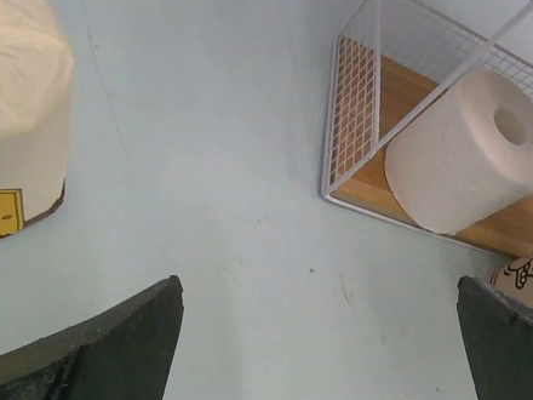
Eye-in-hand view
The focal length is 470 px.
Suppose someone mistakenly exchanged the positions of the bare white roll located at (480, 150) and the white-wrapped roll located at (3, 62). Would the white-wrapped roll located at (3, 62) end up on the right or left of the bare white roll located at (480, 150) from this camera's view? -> Right.
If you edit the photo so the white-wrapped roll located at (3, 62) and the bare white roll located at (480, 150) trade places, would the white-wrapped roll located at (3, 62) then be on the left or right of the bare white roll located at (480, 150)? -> Right.
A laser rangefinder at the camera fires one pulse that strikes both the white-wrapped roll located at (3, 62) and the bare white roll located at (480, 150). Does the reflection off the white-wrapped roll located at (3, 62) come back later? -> No.
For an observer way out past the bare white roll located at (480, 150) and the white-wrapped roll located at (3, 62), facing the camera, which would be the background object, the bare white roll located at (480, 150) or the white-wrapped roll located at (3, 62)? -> The white-wrapped roll.
